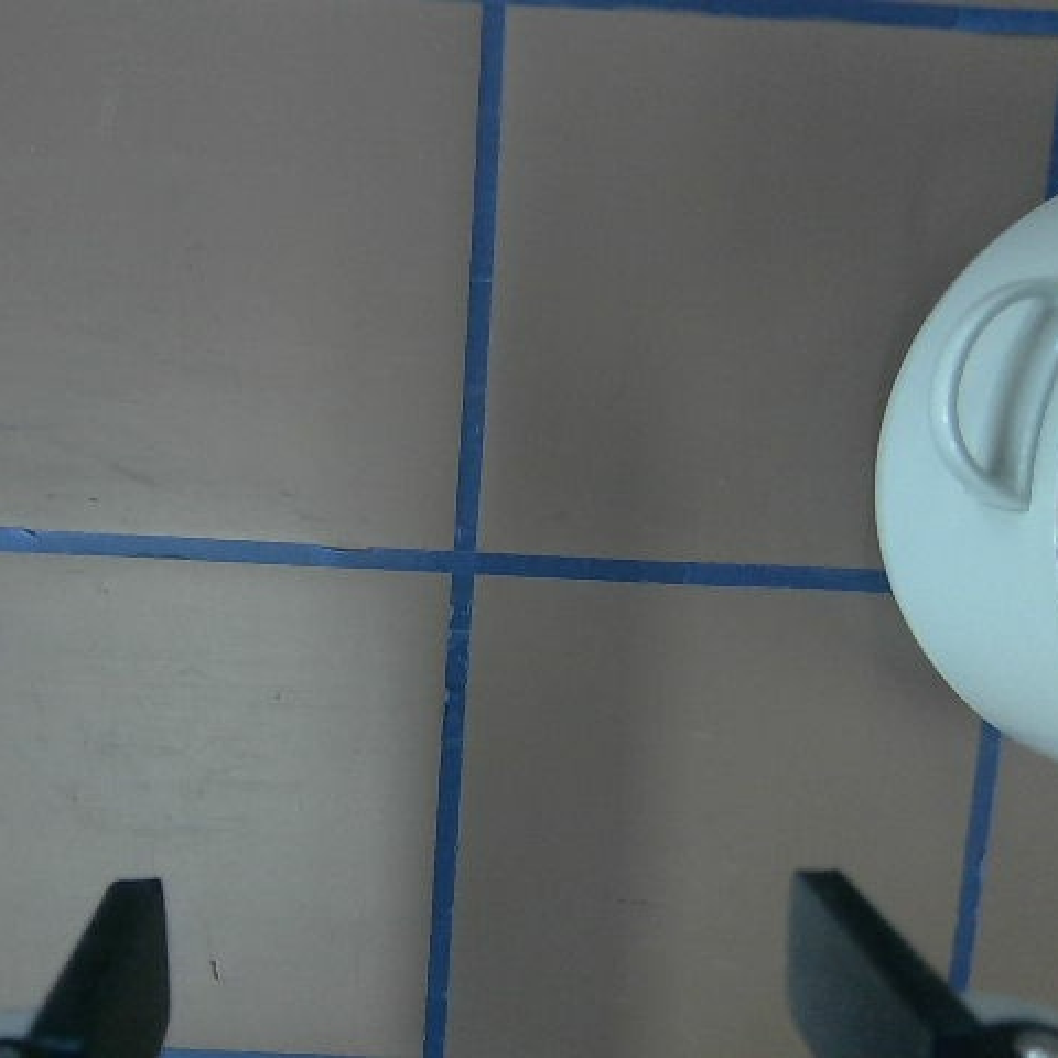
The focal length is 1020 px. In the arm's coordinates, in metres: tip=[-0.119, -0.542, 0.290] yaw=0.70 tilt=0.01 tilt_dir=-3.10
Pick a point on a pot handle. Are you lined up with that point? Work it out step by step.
Pot handle: at (1008, 494)
Going straight down, the gripper lands at: (423, 597)
Gap right in the picture: about 0.190 m
Gap up in the picture: about 0.050 m
Picture right, in the arm's axes = (cos(yaw), sin(yaw)) = (cos(0.70), sin(0.70)) = (0.765, 0.644)
Picture up, in the arm's axes = (-sin(yaw), cos(yaw)) = (-0.644, 0.765)
Move = gap right * picture right + gap up * picture up = 0.190 * (0.765, 0.644) + 0.050 * (-0.644, 0.765) = (0.113, 0.161) m
Target = tip + move = (-0.119, -0.542) + (0.113, 0.161) = (-0.006, -0.381) m
Length of the move = sqrt(0.113^2 + 0.161^2) = 0.197 m
Lined up (within 0.02 m)? 0.197 >= 0.02, so no
